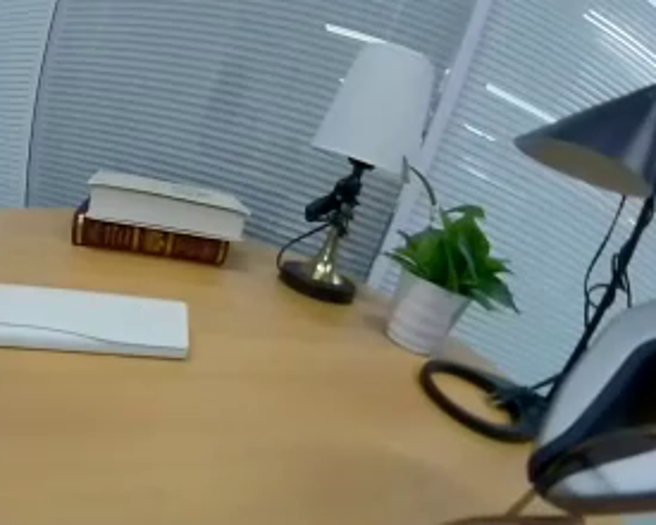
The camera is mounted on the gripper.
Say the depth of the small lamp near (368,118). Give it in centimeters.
49.9 centimeters
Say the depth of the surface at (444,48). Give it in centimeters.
80.8 centimeters
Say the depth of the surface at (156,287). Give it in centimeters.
39.3 centimeters
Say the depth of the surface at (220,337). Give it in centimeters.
33.0 centimeters
